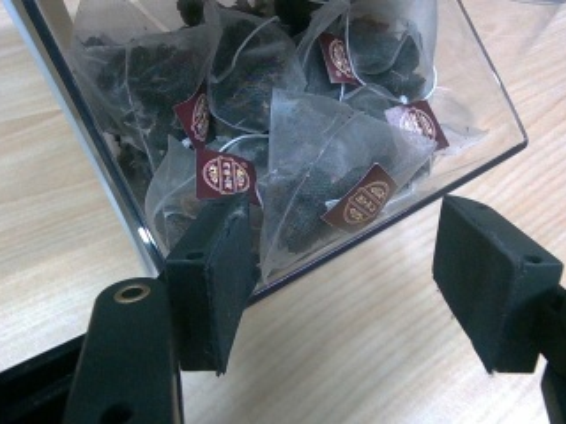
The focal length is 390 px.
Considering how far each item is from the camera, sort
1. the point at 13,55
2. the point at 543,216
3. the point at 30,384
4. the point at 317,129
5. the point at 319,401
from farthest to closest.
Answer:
the point at 13,55 → the point at 543,216 → the point at 319,401 → the point at 317,129 → the point at 30,384

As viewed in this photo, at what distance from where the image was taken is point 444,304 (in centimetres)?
17.6

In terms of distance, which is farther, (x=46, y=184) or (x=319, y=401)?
(x=46, y=184)

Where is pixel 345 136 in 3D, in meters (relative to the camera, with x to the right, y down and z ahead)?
(0.020, -0.024, 0.122)

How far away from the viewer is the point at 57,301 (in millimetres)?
174

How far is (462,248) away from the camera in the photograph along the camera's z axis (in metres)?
0.090

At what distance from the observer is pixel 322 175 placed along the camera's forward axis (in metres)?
0.122

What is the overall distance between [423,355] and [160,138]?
5.38 inches

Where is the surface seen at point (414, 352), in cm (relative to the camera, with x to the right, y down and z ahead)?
(5.8, 6.1, 16.3)

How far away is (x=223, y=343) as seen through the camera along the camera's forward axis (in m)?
0.078

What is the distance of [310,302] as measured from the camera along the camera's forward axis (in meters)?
0.176

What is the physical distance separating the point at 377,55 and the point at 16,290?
182 mm

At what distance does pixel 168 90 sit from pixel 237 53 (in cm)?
2.5

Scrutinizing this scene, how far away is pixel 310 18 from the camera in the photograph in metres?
0.139

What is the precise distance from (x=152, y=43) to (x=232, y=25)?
26mm

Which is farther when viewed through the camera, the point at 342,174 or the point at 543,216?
the point at 543,216

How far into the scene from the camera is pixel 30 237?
193 millimetres

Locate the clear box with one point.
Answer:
[503, 133]
